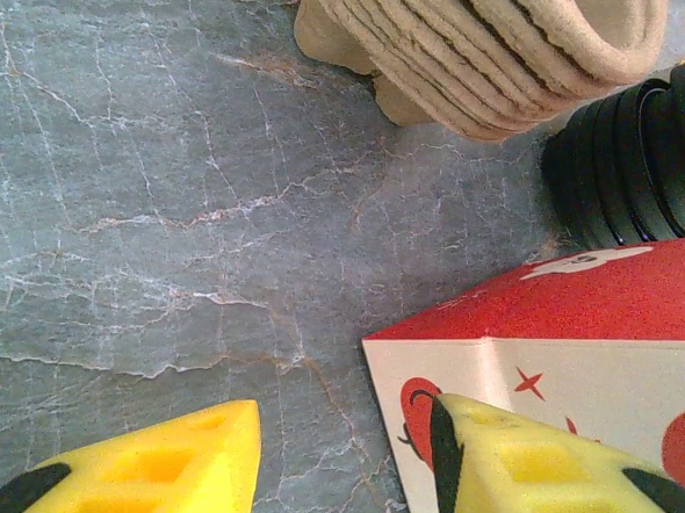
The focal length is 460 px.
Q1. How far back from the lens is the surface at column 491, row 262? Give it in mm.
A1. 214 millimetres from the camera.

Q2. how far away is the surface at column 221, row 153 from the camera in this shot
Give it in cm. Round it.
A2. Roughly 15 centimetres.

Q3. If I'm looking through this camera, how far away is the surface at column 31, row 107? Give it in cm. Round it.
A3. I'd estimate 12 centimetres.

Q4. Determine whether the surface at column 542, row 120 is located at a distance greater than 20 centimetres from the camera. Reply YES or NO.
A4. NO

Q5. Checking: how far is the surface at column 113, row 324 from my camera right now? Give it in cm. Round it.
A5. Around 12 centimetres.

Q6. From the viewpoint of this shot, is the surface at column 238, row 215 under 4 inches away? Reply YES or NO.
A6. NO

